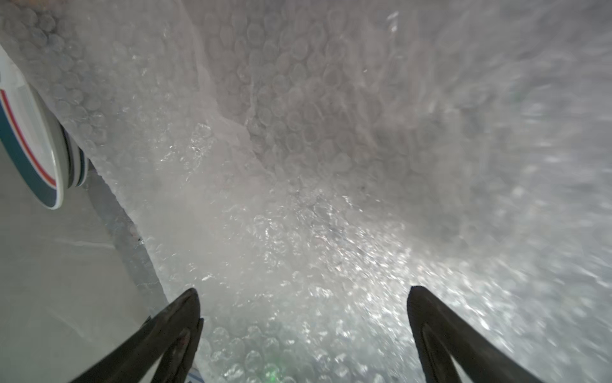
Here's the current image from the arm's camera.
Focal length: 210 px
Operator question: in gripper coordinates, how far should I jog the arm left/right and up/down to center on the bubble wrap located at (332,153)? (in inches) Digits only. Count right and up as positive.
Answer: (0.6, 1.9)
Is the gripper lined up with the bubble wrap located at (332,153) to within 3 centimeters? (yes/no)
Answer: No
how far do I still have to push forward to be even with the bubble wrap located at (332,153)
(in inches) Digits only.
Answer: 2.1
